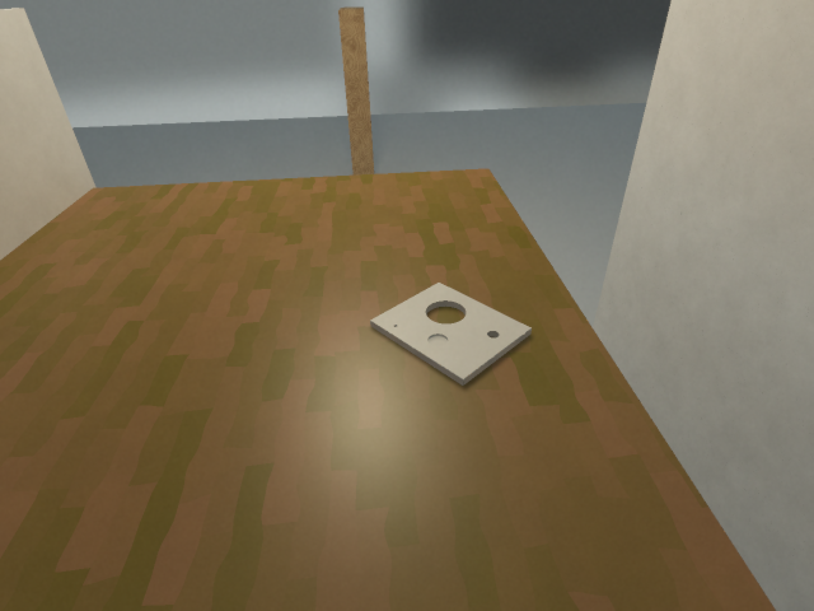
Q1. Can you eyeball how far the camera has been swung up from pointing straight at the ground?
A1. around 56°

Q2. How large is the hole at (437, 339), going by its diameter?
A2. around 24 mm

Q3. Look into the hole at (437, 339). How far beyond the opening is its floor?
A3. around 3 mm

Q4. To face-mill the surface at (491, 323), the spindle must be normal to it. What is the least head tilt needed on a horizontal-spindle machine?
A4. around 90°

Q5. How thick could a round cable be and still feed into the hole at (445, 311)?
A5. around 51 mm

